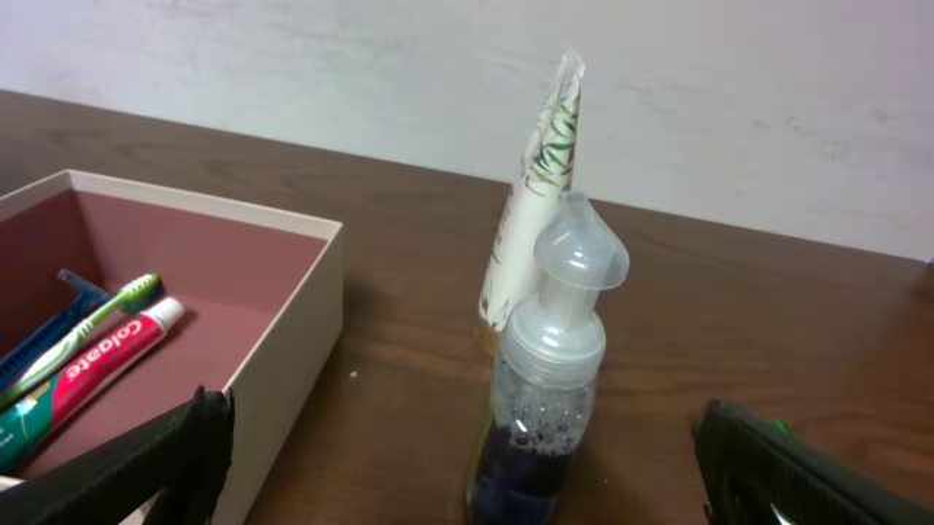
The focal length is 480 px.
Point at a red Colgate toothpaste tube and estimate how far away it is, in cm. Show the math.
Location: (60, 395)
Opposite edges: (69, 363), (96, 394)
Span in pixels = √((96 − 69)² + (394 − 363)²) = 41 px
Physical span ≈ 2.2 cm
Distance from the camera = focal length × physical span / span in pixels = 480 × 2.2 / 41 = 25.8 cm
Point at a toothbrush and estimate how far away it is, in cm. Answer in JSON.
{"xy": [134, 296], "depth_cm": 30.8}
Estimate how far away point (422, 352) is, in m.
0.340
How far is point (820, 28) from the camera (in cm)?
45.2
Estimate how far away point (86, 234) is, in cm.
30.7
